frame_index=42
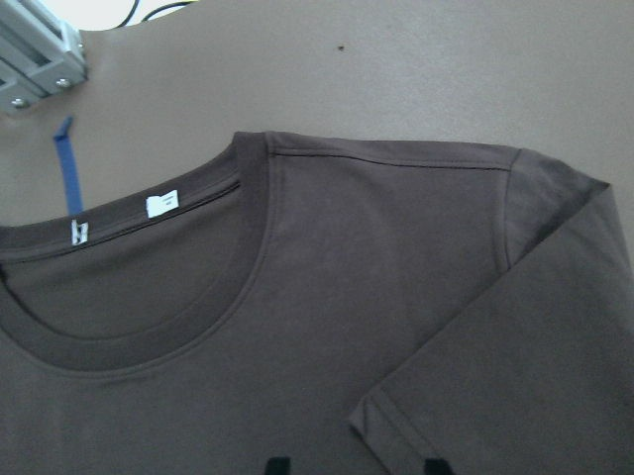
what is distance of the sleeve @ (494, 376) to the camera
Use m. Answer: 0.211 m
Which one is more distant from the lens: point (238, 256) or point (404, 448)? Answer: point (238, 256)
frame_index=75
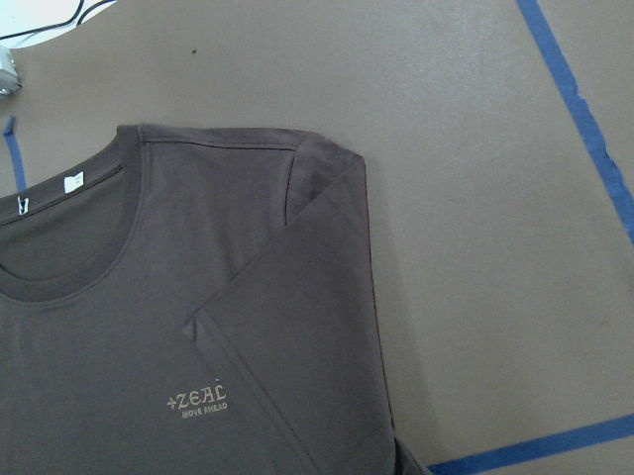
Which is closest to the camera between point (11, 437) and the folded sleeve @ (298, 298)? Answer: the folded sleeve @ (298, 298)
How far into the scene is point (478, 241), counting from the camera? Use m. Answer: 0.268 m
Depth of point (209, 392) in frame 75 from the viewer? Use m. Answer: 0.309 m
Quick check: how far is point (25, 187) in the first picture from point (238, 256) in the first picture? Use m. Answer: 0.153 m
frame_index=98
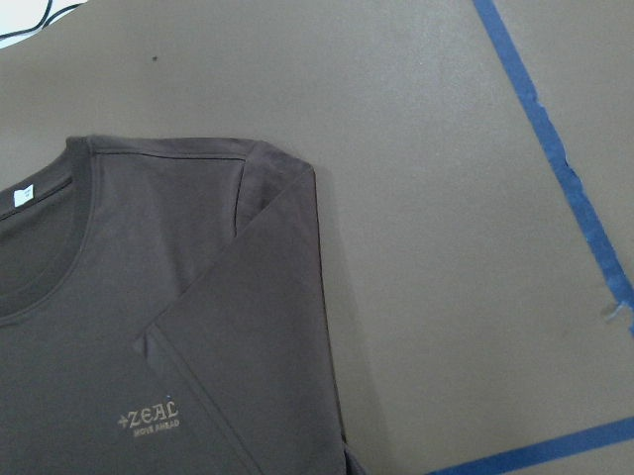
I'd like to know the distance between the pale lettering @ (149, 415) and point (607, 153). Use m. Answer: 0.318 m
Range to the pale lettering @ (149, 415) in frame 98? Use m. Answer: 0.302 m
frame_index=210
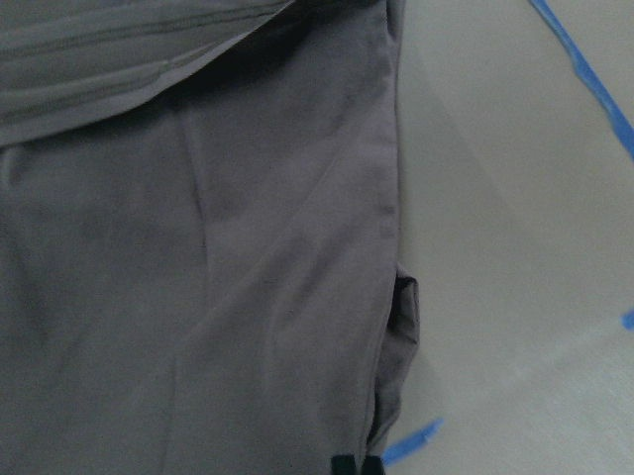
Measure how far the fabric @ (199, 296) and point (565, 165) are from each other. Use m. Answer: 0.230 m
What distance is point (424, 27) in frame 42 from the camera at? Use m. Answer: 0.270 m
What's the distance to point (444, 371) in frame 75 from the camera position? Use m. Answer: 0.266 m
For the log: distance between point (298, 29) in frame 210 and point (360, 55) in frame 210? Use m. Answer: 0.044 m
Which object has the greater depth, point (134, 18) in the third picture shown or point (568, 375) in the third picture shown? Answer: point (134, 18) in the third picture shown
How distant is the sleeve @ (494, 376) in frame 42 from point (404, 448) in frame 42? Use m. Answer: 0.053 m
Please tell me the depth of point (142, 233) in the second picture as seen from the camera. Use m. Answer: 0.341 m
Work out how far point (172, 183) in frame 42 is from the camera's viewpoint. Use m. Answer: 0.273 m
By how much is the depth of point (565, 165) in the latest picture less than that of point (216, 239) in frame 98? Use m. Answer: 0.041 m
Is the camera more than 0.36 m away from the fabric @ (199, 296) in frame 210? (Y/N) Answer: N
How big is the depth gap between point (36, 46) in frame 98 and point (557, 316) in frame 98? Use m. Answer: 0.131 m
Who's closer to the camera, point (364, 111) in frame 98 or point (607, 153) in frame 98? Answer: point (607, 153) in frame 98
